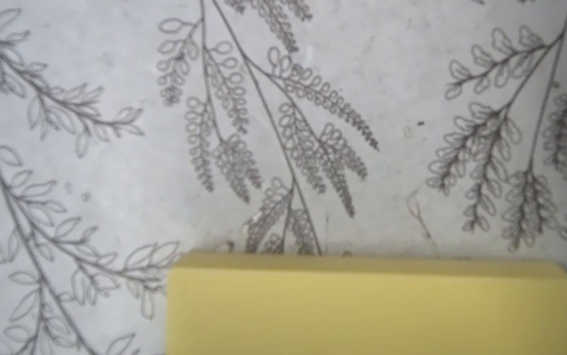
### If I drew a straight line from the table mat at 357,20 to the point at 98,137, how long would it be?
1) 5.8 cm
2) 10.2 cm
1

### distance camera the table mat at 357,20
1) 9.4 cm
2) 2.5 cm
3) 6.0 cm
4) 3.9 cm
1

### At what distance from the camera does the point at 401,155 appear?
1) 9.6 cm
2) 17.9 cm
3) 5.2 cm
1

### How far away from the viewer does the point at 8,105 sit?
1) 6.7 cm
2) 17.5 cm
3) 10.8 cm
3

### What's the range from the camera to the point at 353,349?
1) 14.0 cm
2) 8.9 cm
2

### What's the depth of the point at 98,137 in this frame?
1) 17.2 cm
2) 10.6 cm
2

